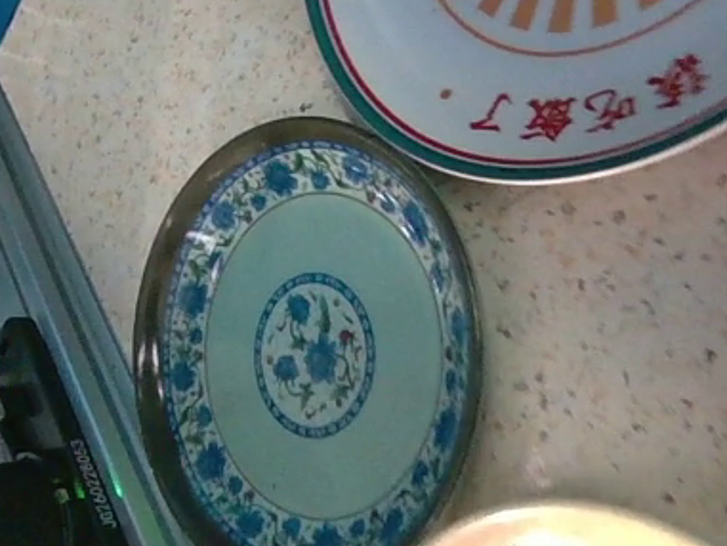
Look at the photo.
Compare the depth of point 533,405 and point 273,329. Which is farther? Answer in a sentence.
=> I'd go with point 273,329.
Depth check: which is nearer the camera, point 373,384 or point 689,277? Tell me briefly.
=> Going with point 689,277.
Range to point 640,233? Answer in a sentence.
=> Point 640,233 sits about 0.185 m away.
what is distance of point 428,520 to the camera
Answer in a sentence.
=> Point 428,520 sits about 0.201 m away.
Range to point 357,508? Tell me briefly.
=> Roughly 0.229 m from the viewpoint.
